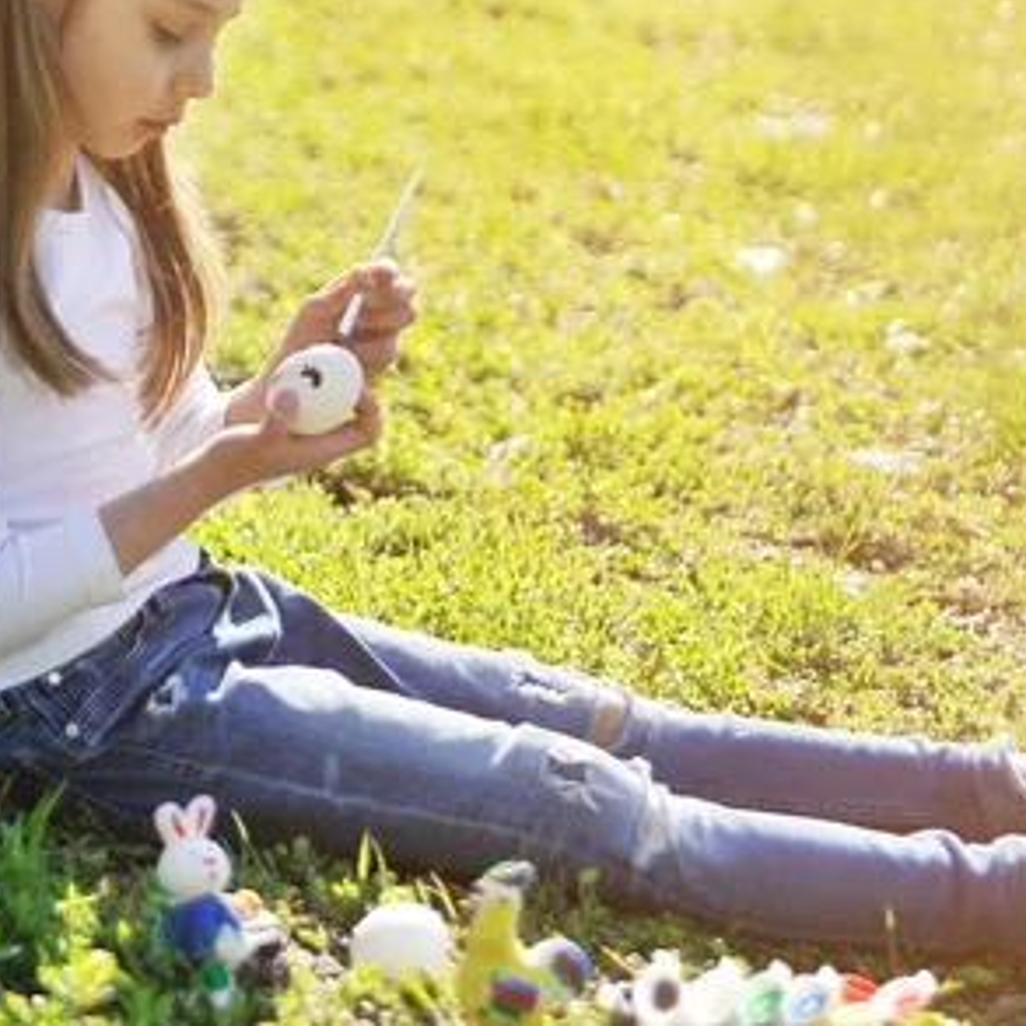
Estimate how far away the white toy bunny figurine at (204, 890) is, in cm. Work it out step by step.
Opposite edges: (169, 802), (219, 1008)
True span: about 25.4 cm
Span in pixels = sqrt((219 - 169)^2 + (1008 - 802)^2) = 212 px
Focal length: about 2350 px
Distance from the camera = focal length * true span / span in pixels = 2350 * 25.4 / 212 = 281.6 cm
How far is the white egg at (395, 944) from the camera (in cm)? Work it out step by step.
Opposite edges: (348, 946), (455, 946)
True span: about 12.8 cm
Span in pixels = 455 - 348 = 107 px
Distance from the camera = focal length * true span / span in pixels = 2350 * 12.8 / 107 = 281.1 cm
